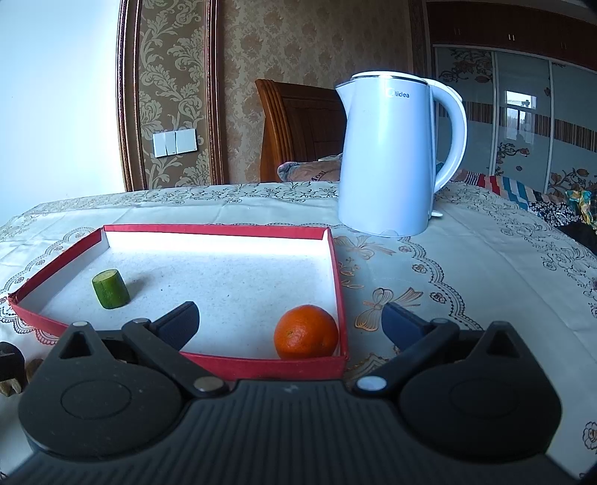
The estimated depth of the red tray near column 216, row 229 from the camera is 32.8 cm.
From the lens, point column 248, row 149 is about 125.2 cm away.
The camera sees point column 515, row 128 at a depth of 232.3 cm.
